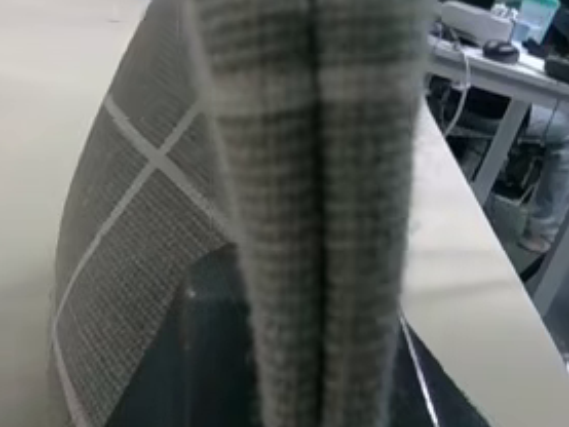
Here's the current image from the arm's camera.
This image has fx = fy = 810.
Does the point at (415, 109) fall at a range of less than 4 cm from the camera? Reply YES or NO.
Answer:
NO.
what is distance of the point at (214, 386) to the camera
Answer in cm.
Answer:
6.7 cm.
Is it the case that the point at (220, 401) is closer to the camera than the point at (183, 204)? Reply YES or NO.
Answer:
YES.
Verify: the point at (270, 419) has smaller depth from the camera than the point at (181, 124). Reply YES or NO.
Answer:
YES.
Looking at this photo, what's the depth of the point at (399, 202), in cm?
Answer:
6.0 cm.
